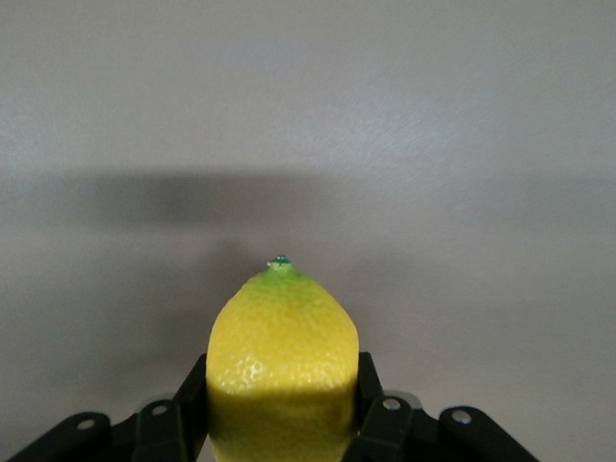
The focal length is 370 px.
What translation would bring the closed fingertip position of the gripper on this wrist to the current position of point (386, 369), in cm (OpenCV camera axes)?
(5.7, 2.4, 6.3)

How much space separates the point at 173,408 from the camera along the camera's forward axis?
11.3cm

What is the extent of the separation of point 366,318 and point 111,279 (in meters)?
0.150

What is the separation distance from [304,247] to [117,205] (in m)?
0.107

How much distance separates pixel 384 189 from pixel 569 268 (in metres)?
0.123

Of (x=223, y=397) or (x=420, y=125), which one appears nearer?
(x=223, y=397)

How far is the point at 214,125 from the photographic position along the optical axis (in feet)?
0.661

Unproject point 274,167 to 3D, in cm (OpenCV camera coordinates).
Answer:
(-2.0, -3.6, 20.6)

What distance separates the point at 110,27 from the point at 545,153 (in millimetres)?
246

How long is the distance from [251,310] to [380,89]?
0.457ft

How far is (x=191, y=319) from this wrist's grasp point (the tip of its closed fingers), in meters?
0.080

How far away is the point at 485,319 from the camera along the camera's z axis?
0.224 m

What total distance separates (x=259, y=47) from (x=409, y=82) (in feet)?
0.271

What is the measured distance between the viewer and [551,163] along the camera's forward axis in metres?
0.211

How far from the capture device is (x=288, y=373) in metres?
0.115

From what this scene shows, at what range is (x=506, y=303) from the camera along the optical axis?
22.3 cm

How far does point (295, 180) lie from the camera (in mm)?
208

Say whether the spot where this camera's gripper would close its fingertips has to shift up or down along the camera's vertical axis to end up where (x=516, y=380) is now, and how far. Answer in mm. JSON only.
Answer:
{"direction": "down", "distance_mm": 33}

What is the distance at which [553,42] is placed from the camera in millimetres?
201

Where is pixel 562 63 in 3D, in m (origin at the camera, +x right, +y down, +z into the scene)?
(0.139, -0.093, 0.203)

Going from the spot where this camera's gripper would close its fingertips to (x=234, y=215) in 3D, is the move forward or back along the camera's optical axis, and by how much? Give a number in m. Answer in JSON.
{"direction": "forward", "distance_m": 0.046}

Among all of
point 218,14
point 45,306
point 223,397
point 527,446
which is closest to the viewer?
point 223,397

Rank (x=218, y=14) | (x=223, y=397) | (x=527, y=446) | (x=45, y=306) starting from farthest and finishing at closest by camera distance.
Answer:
(x=527, y=446)
(x=45, y=306)
(x=218, y=14)
(x=223, y=397)

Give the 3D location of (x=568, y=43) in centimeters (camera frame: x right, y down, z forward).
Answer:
(14.1, -10.3, 20.1)

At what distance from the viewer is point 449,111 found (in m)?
0.205

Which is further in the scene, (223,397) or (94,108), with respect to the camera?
(94,108)

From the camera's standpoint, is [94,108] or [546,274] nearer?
[94,108]
